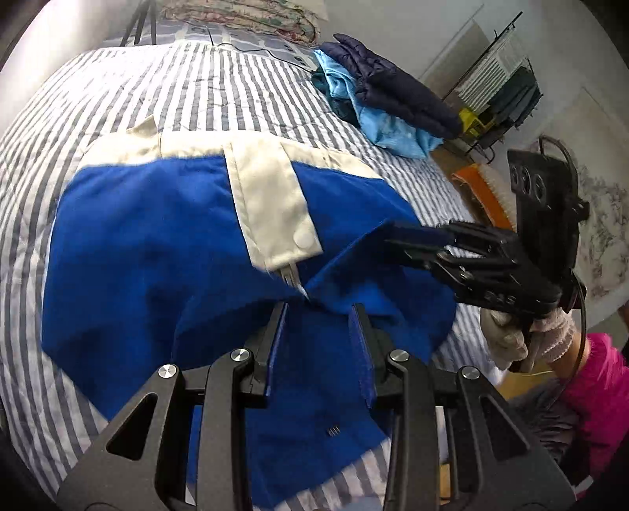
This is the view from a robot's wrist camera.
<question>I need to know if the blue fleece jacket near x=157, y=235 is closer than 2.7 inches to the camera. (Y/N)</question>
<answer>N.</answer>
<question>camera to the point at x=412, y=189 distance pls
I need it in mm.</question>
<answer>Its depth is about 406 millimeters.</answer>
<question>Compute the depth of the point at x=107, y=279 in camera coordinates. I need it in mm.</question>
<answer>The depth is 88 millimeters.</answer>
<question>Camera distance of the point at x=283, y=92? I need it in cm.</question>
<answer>Close to 39.4 centimeters.</answer>
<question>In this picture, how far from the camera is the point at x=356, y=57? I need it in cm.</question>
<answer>Looks like 36.4 centimeters.</answer>
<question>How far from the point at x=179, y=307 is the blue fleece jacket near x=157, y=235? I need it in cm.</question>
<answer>~4.1 centimeters</answer>
